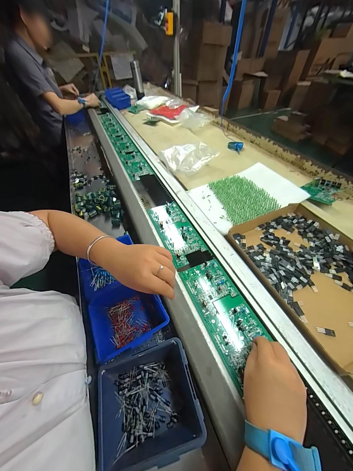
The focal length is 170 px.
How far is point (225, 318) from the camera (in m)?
0.327
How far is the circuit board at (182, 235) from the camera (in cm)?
45.9
